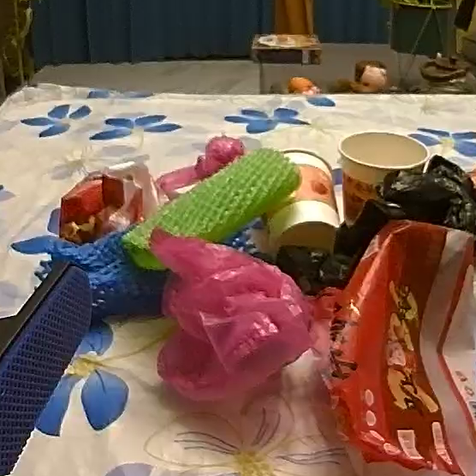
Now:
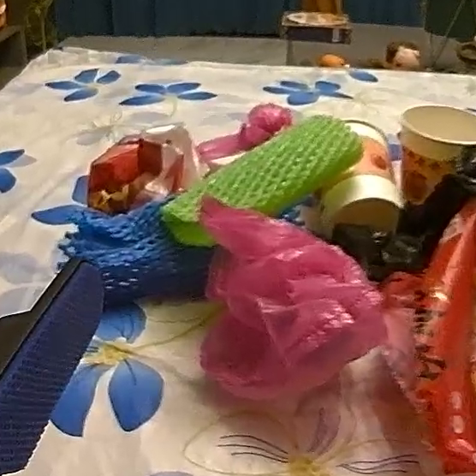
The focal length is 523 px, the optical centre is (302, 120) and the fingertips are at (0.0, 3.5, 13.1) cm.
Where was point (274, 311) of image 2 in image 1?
[213, 324]
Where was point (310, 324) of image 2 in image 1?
[243, 334]
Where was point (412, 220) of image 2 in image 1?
[346, 240]
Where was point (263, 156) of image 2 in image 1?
[210, 188]
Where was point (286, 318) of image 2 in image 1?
[223, 330]
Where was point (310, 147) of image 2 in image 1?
[251, 179]
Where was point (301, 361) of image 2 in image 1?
[238, 367]
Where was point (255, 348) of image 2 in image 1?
[202, 357]
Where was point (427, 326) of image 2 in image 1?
[340, 334]
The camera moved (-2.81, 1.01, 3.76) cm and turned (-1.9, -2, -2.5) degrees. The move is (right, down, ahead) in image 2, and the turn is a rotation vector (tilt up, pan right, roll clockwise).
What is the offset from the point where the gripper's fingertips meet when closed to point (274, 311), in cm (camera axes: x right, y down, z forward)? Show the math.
Same point in image 1: (213, 324)
Lens distortion: too large to triangulate
Depth by eye ≈ 21.6 cm
Right of the camera ≈ -1.2 cm
Down from the camera ≈ 8.3 cm
From the fingertips = (right, down, depth) - fingertips = (-1.2, 8.3, 21.6) - (0.0, 3.5, 13.1) = (-1.2, 4.8, 8.5) cm
Between the fingers? no
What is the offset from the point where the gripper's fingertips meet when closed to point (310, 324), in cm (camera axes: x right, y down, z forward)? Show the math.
Same point in image 1: (243, 334)
Lens distortion: too large to triangulate
Depth by eye ≈ 20.8 cm
Right of the camera ≈ 0.3 cm
Down from the camera ≈ 8.6 cm
From the fingertips = (right, down, depth) - fingertips = (0.3, 8.6, 20.8) - (0.0, 3.5, 13.1) = (0.3, 5.1, 7.7) cm
Between the fingers? no
